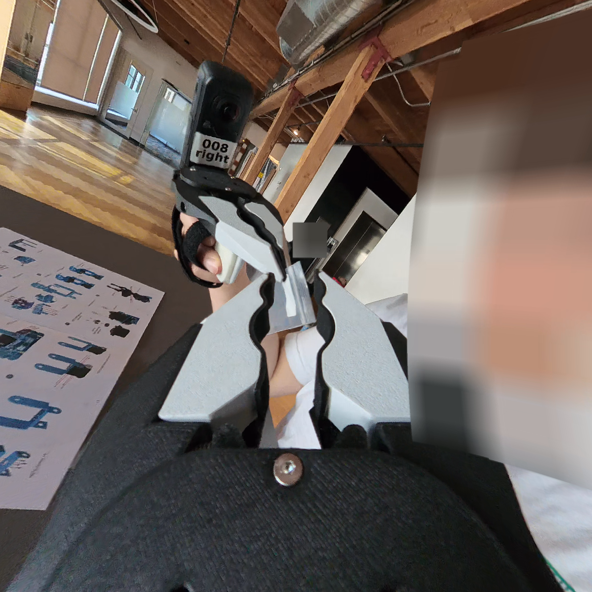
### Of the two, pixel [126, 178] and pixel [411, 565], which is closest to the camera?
pixel [411, 565]

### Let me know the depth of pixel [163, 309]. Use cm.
52.1 cm

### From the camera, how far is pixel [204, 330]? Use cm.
9.1 cm

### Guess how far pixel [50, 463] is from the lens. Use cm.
23.8 cm

